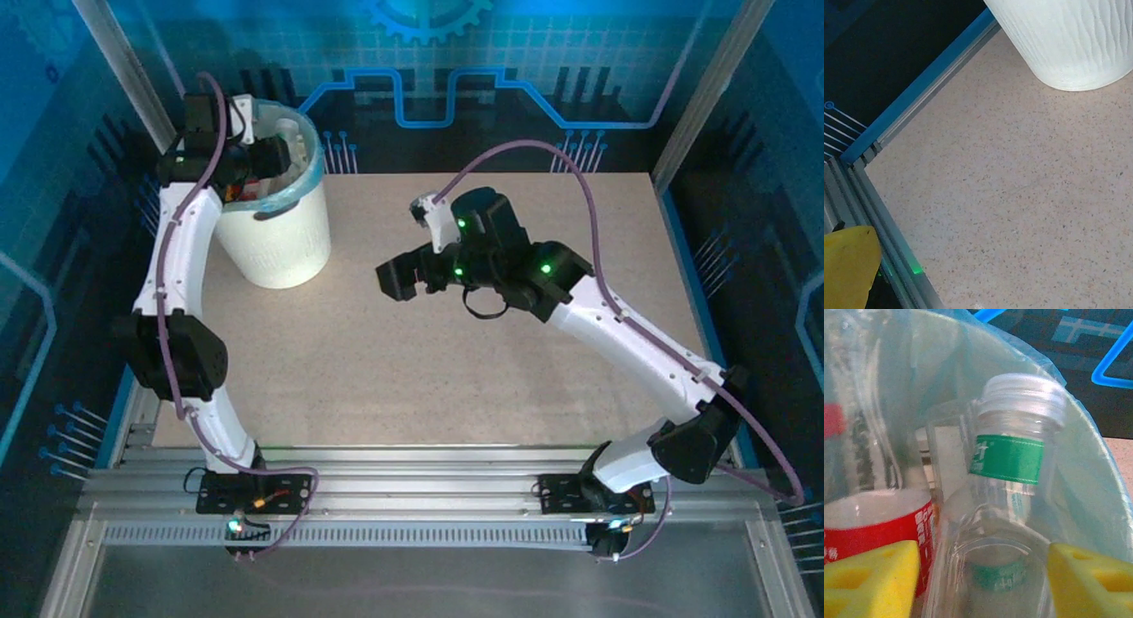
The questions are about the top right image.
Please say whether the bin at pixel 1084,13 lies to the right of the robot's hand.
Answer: Yes
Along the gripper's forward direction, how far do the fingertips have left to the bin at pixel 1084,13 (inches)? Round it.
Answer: 12 in along the approach axis.
